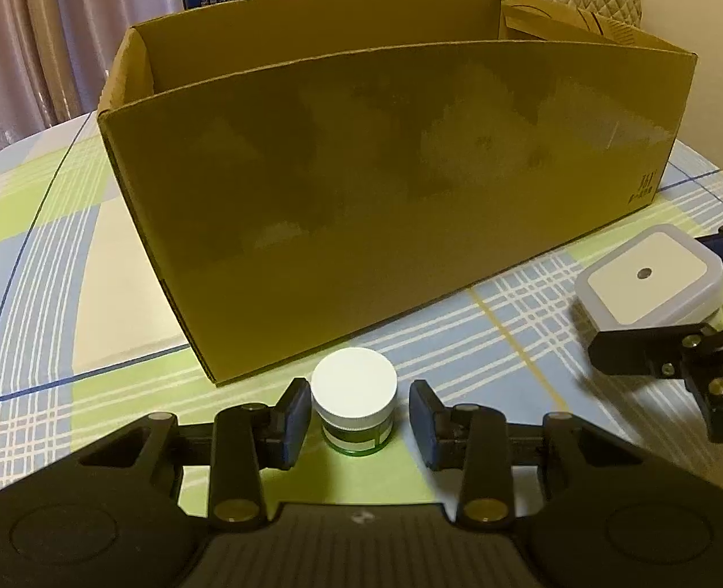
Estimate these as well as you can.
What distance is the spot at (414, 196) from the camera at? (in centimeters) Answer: 15.6 cm
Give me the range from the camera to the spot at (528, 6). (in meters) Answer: 0.296 m
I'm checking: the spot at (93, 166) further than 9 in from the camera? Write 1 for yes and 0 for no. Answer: 1
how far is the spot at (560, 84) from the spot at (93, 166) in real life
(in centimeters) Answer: 39.7 cm
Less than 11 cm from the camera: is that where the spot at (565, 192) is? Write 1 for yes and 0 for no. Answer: 0
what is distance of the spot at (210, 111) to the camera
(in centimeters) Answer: 10.3 cm
